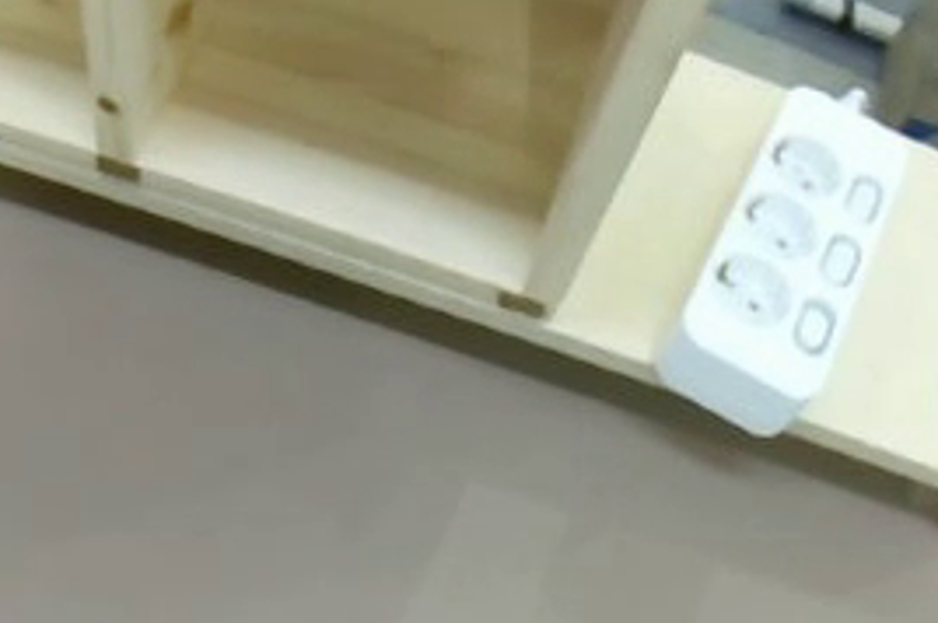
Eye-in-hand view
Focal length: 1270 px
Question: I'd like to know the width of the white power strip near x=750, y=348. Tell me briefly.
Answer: The physical width of the white power strip near x=750, y=348 comes out to 2.7 inches.

